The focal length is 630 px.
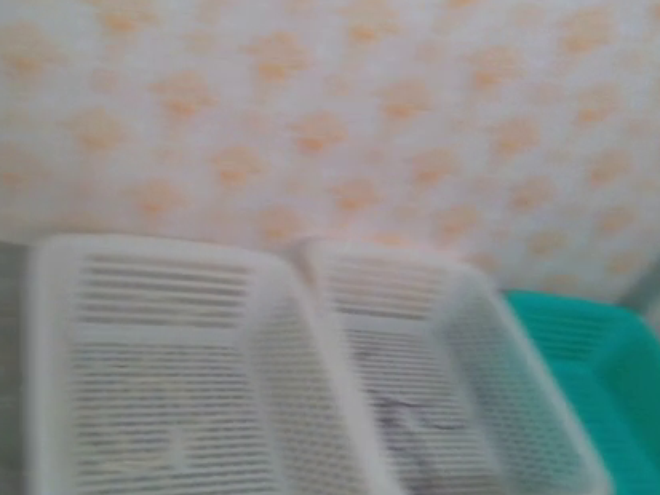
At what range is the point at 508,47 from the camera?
2.127 ft

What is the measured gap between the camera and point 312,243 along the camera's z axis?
0.74m

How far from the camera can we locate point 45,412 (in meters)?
0.43

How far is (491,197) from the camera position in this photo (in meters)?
0.77

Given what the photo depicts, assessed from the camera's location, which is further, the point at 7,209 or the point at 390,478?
the point at 7,209

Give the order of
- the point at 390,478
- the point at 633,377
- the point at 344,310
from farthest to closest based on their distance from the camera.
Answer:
1. the point at 633,377
2. the point at 344,310
3. the point at 390,478

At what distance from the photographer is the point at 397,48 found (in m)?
0.63

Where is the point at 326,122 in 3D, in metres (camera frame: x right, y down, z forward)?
(-0.004, -0.128, 0.663)

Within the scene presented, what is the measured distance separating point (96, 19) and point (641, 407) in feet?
2.70

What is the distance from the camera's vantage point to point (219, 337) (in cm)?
68.2

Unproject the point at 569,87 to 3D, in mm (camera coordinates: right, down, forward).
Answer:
(256, -170, 691)

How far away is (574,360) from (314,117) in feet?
1.82

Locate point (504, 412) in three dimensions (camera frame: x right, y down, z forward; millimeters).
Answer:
(205, 195, 728)

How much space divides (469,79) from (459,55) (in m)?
0.03

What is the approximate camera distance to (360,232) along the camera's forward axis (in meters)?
0.77

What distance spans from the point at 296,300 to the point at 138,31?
291 millimetres

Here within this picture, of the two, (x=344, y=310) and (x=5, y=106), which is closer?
(x=5, y=106)

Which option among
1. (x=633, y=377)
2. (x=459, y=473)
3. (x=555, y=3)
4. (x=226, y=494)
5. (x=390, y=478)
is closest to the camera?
(x=390, y=478)

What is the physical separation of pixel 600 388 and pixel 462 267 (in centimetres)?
30.3

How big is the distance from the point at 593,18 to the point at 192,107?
0.41 meters

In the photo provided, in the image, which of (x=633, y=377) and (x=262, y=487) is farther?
(x=633, y=377)

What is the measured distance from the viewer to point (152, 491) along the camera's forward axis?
1.705 ft

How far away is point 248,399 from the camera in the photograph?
2.092 ft
